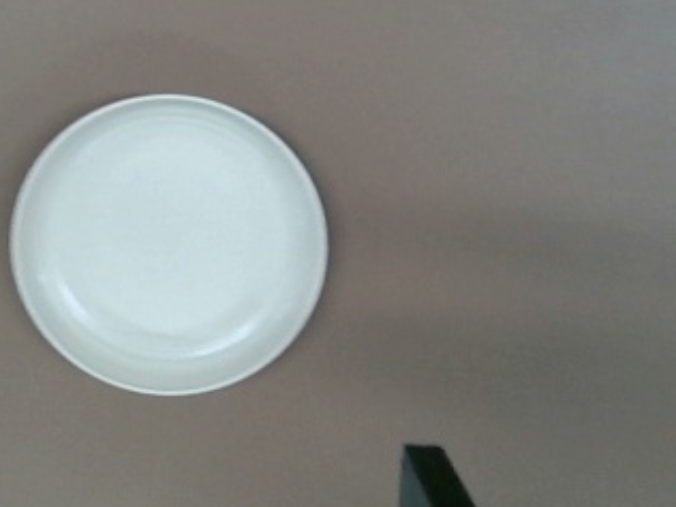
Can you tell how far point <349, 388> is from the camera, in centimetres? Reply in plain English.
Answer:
Point <349, 388> sits about 58.9 centimetres away.
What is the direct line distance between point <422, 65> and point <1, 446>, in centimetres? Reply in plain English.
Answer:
That's roughly 39.0 centimetres.
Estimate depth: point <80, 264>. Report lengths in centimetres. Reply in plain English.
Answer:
Somewhere near 53.4 centimetres.
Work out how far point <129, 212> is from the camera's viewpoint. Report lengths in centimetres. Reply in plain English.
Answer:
52.8 centimetres or so.
